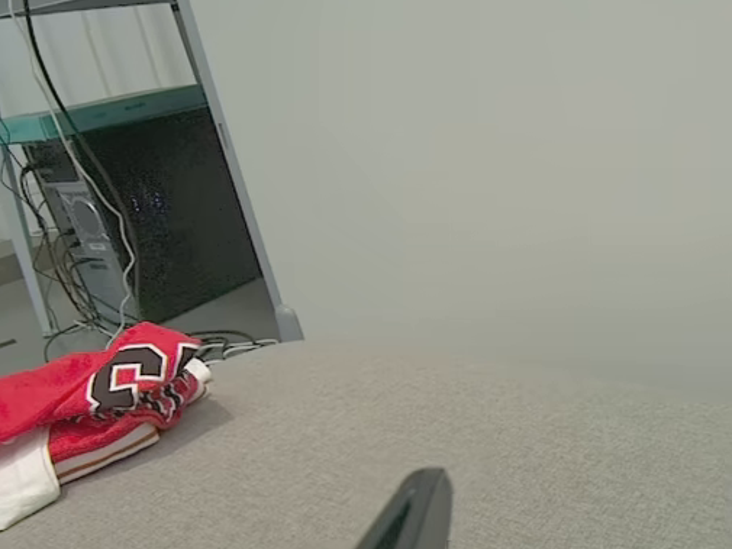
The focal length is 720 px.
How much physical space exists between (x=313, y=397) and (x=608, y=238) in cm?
38.3

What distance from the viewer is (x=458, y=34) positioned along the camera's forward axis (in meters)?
0.819

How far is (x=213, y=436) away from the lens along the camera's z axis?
0.522m

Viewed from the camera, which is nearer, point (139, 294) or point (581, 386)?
point (581, 386)

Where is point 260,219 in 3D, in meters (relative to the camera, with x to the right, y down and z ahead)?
(-0.145, -0.073, 1.167)

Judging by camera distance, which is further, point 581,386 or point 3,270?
point 3,270

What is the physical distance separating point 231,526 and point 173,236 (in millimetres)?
1762

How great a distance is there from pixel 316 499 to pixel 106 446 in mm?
163

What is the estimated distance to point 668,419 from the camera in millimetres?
417

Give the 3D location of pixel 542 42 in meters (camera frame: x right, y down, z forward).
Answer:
(0.174, -0.230, 0.752)

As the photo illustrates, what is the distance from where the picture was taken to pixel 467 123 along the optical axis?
2.784ft

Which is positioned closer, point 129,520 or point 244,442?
point 129,520

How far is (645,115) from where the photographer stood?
0.692 metres

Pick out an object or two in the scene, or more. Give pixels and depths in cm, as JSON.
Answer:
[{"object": "garment", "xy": [7, 415], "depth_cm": 50.0}]

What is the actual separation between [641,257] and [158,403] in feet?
1.582

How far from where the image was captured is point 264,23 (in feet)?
3.327

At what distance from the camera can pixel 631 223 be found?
0.736 metres

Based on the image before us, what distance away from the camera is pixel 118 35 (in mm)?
3211
